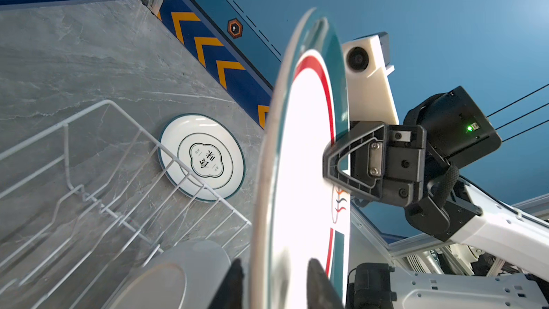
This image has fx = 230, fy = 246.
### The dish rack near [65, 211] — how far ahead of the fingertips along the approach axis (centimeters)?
16.7 centimeters

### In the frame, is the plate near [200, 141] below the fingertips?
No

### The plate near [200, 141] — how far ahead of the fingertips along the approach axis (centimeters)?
35.5 centimeters

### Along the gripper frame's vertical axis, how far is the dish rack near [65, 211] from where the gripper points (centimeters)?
Down by 12.1 centimeters

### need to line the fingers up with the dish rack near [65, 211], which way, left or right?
Left

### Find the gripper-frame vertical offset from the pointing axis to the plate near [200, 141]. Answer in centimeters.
Down by 12.7 centimeters

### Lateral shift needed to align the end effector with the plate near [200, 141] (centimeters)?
Left by 14.2 centimeters

